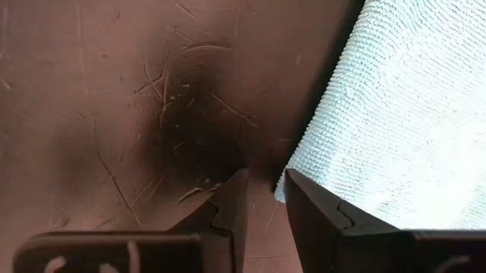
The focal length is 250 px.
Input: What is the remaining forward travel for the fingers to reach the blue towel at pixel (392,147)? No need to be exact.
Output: 1 centimeter
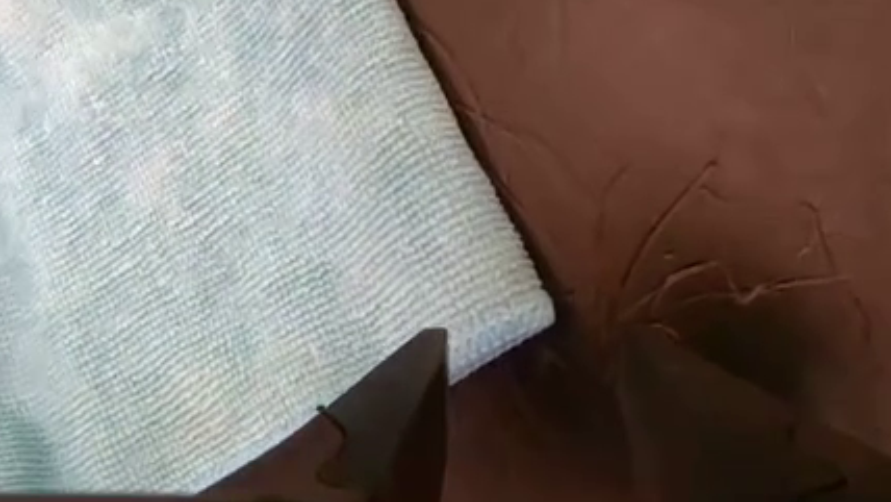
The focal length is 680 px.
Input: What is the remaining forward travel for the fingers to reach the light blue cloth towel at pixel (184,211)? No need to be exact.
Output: 4 centimeters
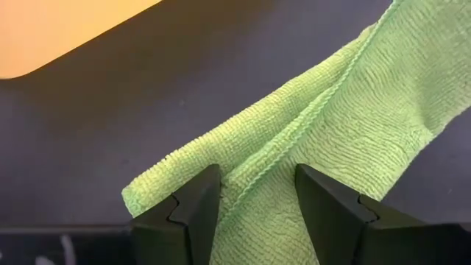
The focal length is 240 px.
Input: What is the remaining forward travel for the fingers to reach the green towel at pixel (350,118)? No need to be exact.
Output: 2 centimeters
